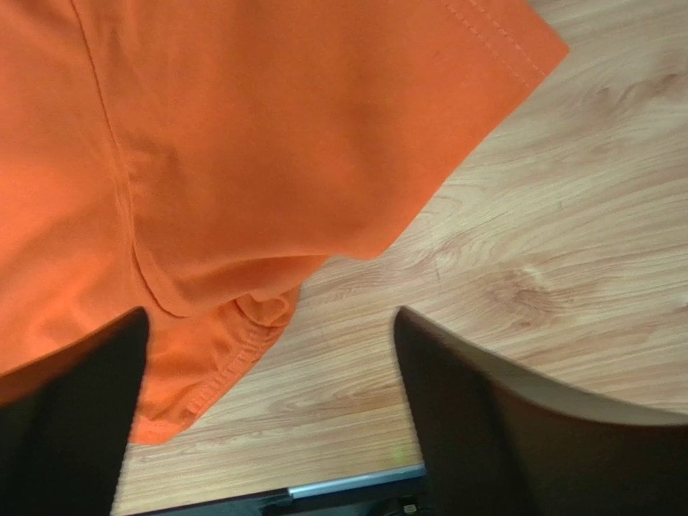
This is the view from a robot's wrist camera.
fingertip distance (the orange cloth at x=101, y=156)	4 inches
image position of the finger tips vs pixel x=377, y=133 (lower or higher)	lower
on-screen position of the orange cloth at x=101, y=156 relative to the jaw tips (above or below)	above
